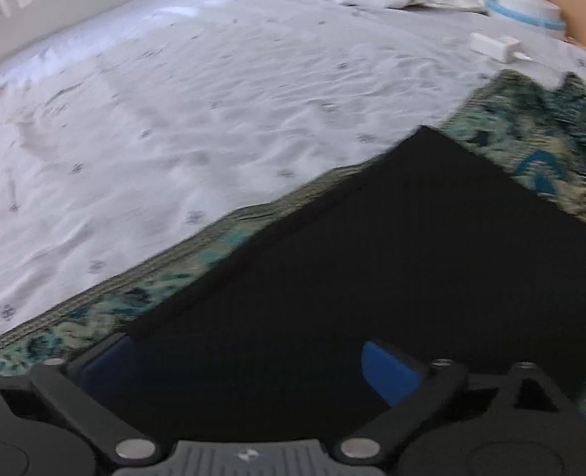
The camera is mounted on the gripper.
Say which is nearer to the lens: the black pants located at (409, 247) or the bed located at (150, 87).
The black pants.

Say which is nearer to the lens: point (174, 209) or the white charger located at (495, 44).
Point (174, 209).

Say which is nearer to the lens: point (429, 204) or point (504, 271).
Point (504, 271).

